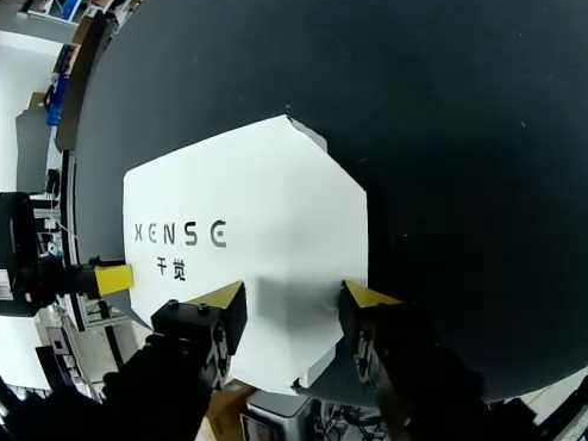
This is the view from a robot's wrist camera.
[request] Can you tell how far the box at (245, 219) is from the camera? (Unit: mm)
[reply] ~122 mm
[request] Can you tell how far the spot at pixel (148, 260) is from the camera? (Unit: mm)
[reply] ~184 mm
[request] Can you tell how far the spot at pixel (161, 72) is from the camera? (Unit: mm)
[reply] ~252 mm
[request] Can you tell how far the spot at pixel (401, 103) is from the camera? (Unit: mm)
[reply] ~121 mm
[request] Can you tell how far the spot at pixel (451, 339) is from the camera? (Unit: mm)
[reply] ~110 mm
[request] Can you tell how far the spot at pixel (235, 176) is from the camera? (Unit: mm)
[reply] ~127 mm
